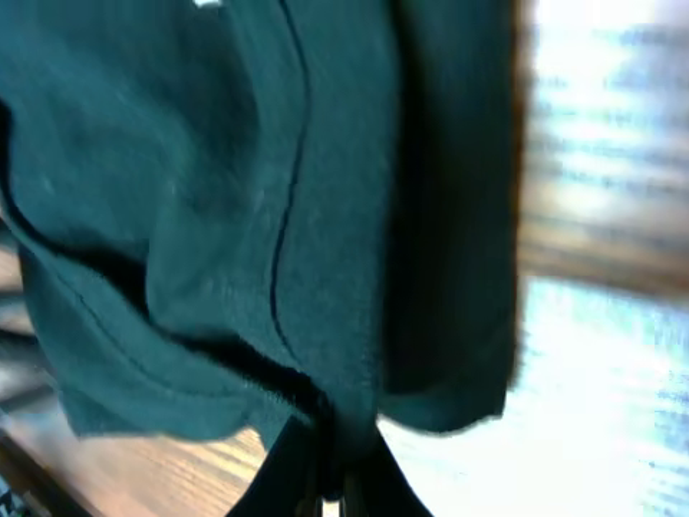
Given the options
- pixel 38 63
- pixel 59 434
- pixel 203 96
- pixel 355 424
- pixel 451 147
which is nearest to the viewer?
pixel 355 424

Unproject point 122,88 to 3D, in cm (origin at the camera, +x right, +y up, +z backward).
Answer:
(-7.0, 5.4, -14.3)

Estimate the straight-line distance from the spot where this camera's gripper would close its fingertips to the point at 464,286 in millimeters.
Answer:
45

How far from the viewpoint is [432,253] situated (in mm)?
110

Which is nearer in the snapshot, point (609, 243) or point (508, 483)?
point (609, 243)

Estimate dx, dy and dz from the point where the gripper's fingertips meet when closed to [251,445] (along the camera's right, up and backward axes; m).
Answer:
(-0.037, -0.048, -0.108)

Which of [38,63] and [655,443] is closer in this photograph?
[655,443]

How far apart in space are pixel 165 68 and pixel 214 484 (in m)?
0.20

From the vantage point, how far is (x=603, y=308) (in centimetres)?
10.0

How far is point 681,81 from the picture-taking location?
0.265 ft

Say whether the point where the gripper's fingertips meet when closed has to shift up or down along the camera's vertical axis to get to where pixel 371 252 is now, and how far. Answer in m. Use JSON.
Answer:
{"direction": "up", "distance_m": 0.036}

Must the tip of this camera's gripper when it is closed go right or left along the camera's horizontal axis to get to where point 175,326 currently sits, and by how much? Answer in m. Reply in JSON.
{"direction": "left", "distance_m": 0.054}

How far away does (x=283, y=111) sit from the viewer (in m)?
0.11

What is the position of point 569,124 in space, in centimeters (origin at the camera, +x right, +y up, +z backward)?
(4.4, 2.6, -9.2)

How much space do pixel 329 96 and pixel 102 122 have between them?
0.10 m

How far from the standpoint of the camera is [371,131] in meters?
0.10

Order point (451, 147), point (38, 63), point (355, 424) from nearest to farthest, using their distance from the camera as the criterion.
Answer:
point (355, 424), point (451, 147), point (38, 63)

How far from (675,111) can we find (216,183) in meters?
0.11

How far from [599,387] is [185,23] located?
0.458 ft

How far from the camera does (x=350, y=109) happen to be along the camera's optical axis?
0.10 meters

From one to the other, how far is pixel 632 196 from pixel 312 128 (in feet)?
0.22

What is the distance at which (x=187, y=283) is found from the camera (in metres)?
0.15

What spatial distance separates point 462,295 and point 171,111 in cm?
9.6

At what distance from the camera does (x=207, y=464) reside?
0.768ft

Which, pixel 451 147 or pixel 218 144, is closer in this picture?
pixel 451 147

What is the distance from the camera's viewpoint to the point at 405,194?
105 millimetres

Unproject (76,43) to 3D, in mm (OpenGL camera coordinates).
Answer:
(-90, 72, -151)
